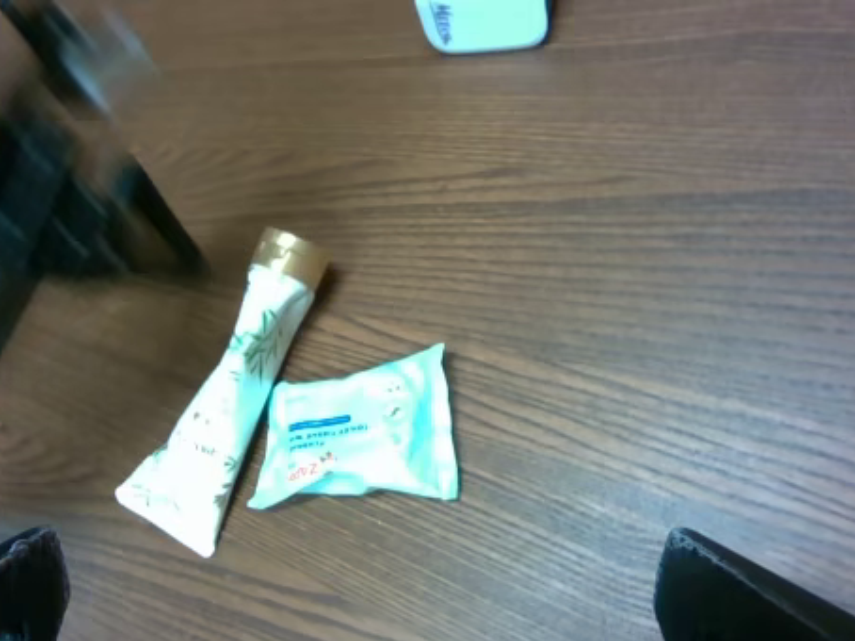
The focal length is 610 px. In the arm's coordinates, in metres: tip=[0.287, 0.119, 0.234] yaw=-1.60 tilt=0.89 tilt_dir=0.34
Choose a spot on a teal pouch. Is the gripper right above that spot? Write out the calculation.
Teal pouch: pixel (360, 425)
Going straight down, the gripper lands at: (562, 575)
Error right in the image ≈ -0.098 m
Error up in the image ≈ 0.080 m
Image right, in the arm's axes = (cos(yaw), sin(yaw)) = (cos(-1.60), sin(-1.60)) = (-0.029, -1.000)
Image up, in the arm's axes = (-sin(yaw), cos(yaw)) = (1.000, -0.029)
Move = error right × image right + error up × image up = -0.098 × (-0.029, -1.000) + 0.080 × (1.000, -0.029) = (0.083, 0.096) m
New position = tip + move = (0.287, 0.119) + (0.083, 0.096) = (0.370, 0.215) m
Distance to move = √(0.083² + 0.096²) = 0.127 m
Lined up (within 0.02 m)? 0.127 ≥ 0.02, so no
